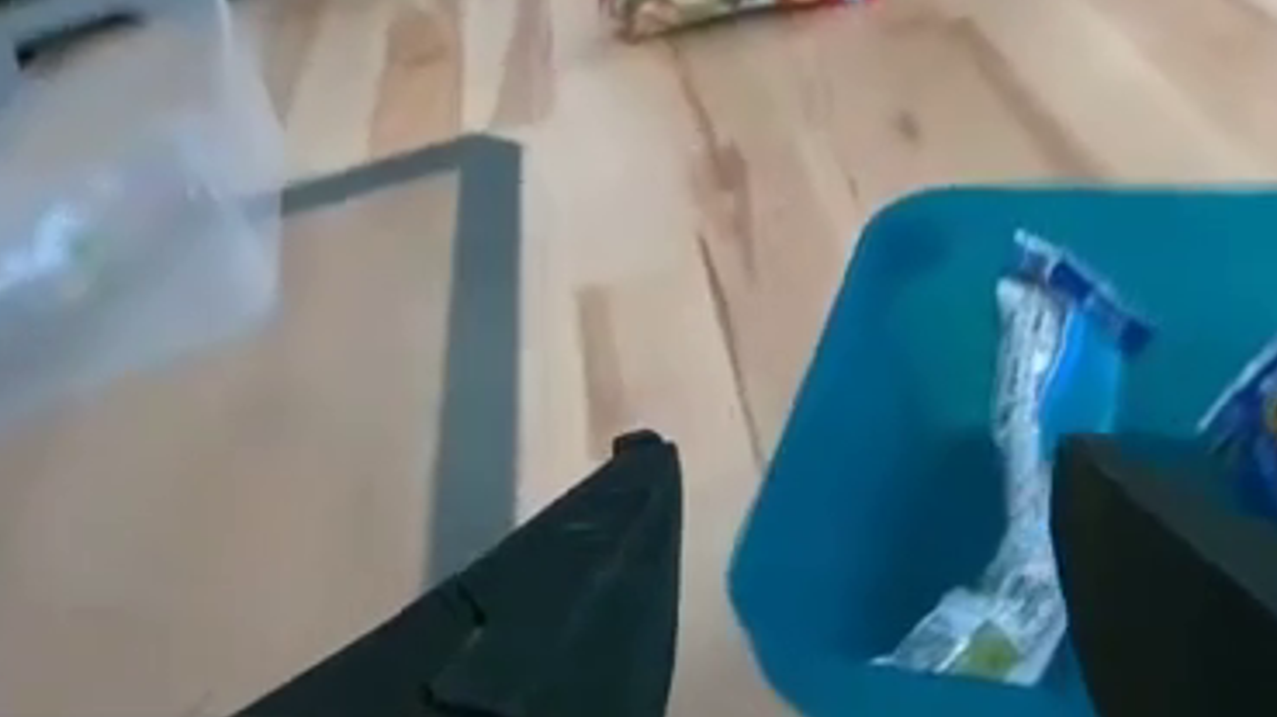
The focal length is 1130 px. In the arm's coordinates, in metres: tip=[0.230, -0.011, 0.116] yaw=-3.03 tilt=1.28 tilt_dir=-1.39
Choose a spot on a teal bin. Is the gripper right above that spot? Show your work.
Teal bin: pixel (1240, 261)
Going straight down, the gripper lands: below the image
Offset right in the image ≈ 0.073 m
Offset up in the image ≈ 0.121 m
Image right, in the arm's axes = (cos(yaw), sin(yaw)) = (cos(-3.03), sin(-3.03)) = (-0.994, -0.111)
Image up, in the arm's axes = (-sin(yaw), cos(yaw)) = (0.111, -0.994)
Move = offset right × image right + offset up × image up = 0.073 × (-0.994, -0.111) + 0.121 × (0.111, -0.994) = (-0.059, -0.128) m
Target = tip + move = (0.230, -0.011) + (-0.059, -0.128) = (0.171, -0.139) m
Length of the move = √((-0.059)² + (-0.128)²) = 0.141 m
Lined up (within 0.02 m)? 0.141 ≥ 0.02, so no
